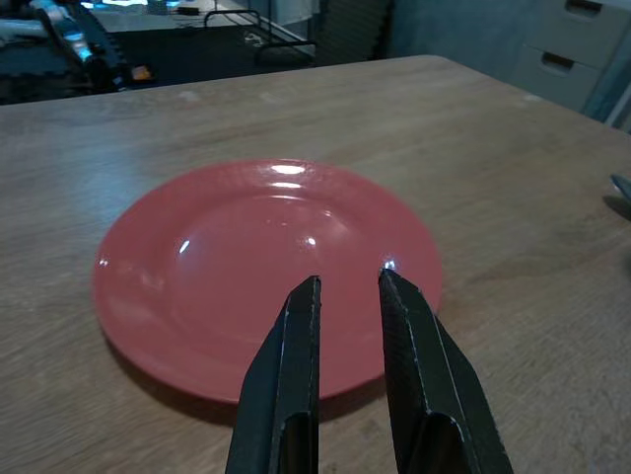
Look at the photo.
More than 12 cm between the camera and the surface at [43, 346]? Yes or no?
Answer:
Yes.
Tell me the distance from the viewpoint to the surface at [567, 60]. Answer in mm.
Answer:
1175 mm.
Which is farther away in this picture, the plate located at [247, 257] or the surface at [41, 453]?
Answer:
The plate located at [247, 257].
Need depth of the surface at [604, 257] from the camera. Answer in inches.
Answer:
12.1 in.
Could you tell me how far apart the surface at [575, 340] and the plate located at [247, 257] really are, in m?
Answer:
0.208 m.
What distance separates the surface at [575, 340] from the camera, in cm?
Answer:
24.2 cm.
